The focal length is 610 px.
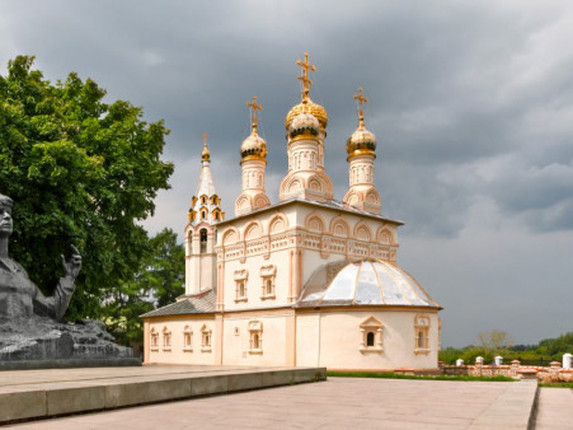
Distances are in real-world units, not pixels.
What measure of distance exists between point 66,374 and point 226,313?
820 inches

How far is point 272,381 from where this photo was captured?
35.1 ft

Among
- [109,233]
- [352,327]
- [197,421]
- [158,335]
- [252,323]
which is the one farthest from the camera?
[158,335]

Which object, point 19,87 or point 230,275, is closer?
point 19,87

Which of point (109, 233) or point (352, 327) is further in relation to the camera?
point (352, 327)

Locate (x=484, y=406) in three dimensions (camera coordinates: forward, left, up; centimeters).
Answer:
(779, -259, -249)

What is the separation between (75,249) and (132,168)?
4.44 metres

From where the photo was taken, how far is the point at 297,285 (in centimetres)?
2593

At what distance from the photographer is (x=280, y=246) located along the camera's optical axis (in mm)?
27165

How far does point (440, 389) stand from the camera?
37.5ft

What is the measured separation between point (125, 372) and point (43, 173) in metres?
5.96

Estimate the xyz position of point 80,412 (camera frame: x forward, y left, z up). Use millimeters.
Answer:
(6512, 2172, -2090)

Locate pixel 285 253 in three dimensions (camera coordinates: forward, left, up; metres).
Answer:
(26.75, 0.05, -1.71)

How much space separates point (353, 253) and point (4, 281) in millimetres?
19162

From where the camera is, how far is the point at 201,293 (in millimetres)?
33842

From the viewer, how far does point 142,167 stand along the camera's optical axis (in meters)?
17.5

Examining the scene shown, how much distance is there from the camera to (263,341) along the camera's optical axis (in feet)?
88.6

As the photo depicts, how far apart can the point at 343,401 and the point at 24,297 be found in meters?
6.33

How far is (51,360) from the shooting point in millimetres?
10544

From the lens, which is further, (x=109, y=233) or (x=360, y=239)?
(x=360, y=239)

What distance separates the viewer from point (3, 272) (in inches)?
435

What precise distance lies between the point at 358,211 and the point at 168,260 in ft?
63.6

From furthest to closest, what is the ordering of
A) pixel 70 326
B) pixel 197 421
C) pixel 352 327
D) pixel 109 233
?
pixel 352 327 → pixel 109 233 → pixel 70 326 → pixel 197 421
